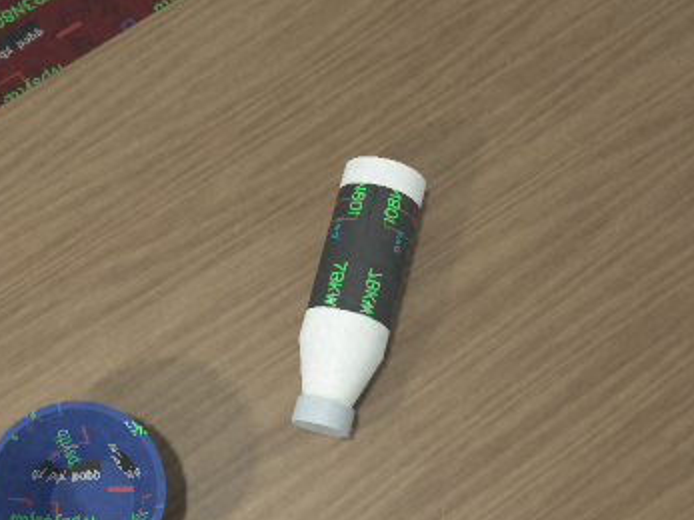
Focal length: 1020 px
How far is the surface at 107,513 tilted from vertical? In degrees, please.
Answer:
90
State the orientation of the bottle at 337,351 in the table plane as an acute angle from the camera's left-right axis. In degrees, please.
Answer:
76
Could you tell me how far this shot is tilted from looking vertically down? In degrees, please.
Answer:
18
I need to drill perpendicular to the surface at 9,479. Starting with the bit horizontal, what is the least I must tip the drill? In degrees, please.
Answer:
22
